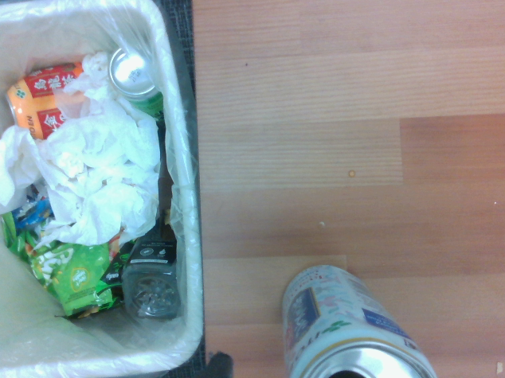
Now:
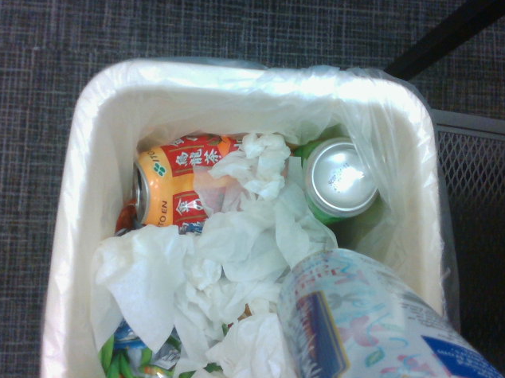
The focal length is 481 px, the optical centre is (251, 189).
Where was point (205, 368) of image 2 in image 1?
[69, 224]
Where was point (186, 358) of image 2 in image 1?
[55, 220]
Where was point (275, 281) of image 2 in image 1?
[124, 163]
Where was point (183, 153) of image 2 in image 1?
[41, 80]
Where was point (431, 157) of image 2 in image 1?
[161, 35]
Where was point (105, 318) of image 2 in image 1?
out of view
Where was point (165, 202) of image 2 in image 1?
[30, 117]
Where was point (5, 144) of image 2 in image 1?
out of view
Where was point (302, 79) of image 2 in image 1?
out of view
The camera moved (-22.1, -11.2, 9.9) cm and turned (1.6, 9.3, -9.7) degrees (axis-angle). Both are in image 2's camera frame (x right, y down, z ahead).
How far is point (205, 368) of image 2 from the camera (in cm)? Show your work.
Match in image 1: (69, 224)
Lens distortion: small
With the camera's turn undone = (69, 224) rotated by (-1.6, -9.3, 9.7) degrees = (-32, 200)
Shift in x = -32 - 205 = -237 px
Pixels from centre = -32 - 251 = -283 px
Depth = (focal length * move right - pixels from centre * move ahead) / shift = (481 * (-22.1) - (-283) * 9.9) / (-237) = (-10630.1 - (-2801.7)) / (-237) = -7828.4 / (-237) = 33.0 cm
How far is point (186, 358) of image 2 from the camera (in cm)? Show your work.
Match in image 1: (55, 220)
Lens distortion: small
With the camera's turn undone = (55, 220) rotated by (-1.6, -9.3, 9.7) degrees = (-47, 193)
Shift in x = -47 - 186 = -233 px
Pixels from centre = -47 - 251 = -298 px
Depth = (focal length * move right - pixels from centre * move ahead) / shift = (481 * (-22.1) - (-298) * 9.9) / (-233) = (-10630.1 - (-2950.2)) / (-233) = -7679.9 / (-233) = 33.0 cm
